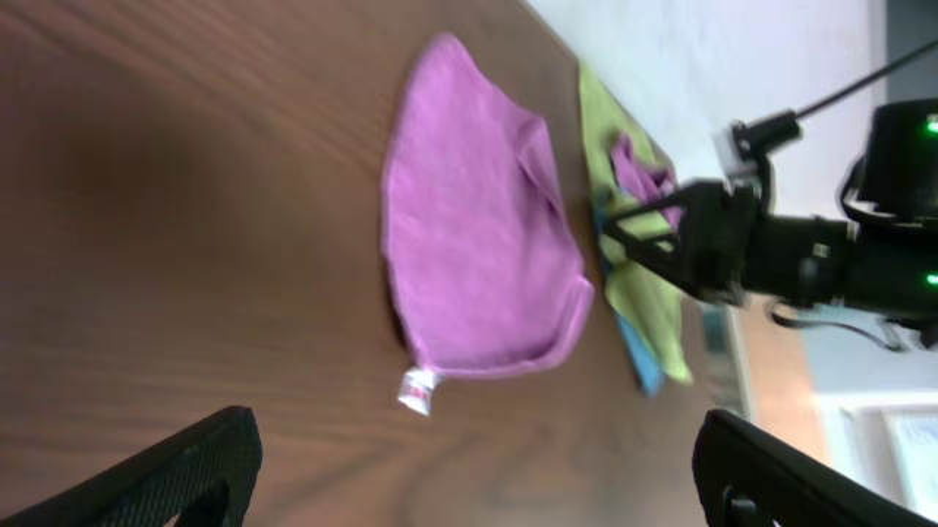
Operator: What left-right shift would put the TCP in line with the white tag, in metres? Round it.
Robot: 0.04 metres to the left
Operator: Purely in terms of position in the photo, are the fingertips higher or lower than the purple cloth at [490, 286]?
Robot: lower
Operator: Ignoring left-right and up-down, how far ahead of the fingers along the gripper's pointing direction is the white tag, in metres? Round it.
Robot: roughly 0.19 metres
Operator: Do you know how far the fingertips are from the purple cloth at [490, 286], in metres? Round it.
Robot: roughly 0.33 metres
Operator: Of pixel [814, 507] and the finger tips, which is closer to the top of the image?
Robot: the finger tips
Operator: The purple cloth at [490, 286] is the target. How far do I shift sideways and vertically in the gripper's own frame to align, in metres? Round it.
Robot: 0.02 metres to the right, then 0.13 metres down
